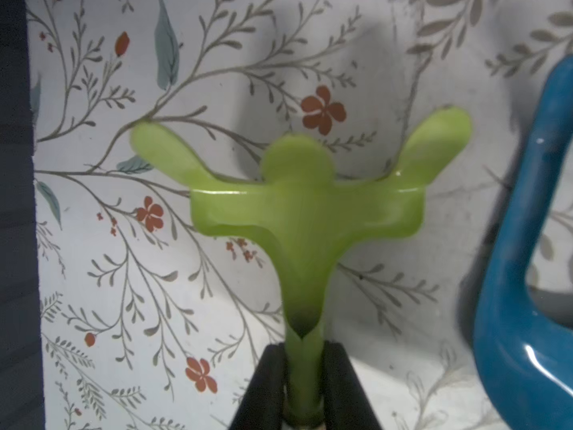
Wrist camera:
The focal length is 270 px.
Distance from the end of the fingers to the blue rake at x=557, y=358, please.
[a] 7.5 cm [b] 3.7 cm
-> a
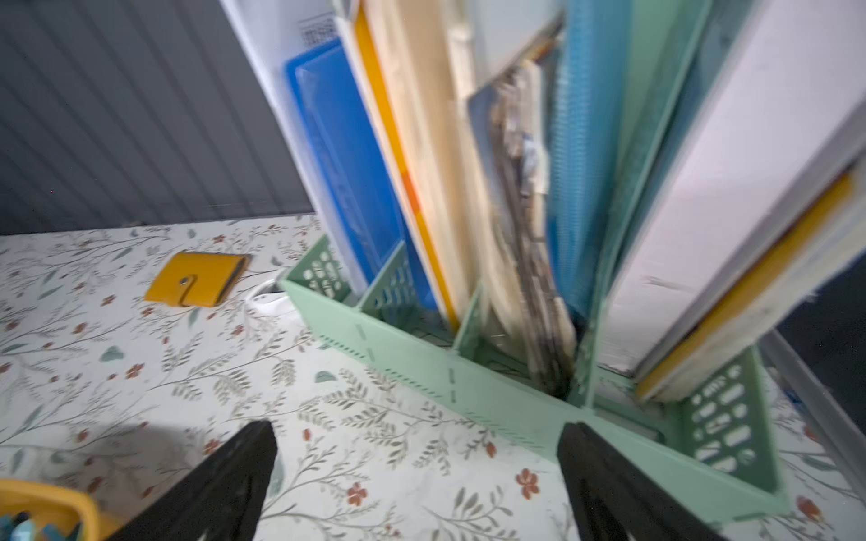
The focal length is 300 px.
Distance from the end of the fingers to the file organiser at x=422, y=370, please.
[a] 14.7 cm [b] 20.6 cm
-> a
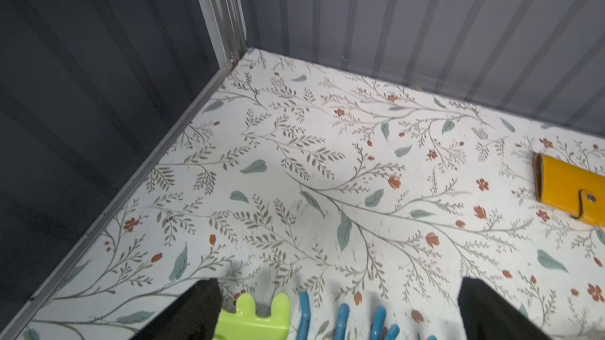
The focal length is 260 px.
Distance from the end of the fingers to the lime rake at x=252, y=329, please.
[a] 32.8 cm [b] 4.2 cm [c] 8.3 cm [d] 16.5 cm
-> d
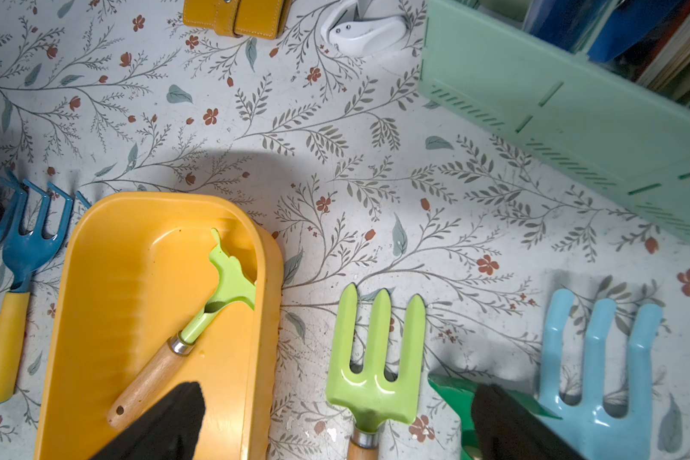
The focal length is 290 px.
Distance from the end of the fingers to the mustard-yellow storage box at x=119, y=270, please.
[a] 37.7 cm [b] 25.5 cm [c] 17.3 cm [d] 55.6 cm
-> b
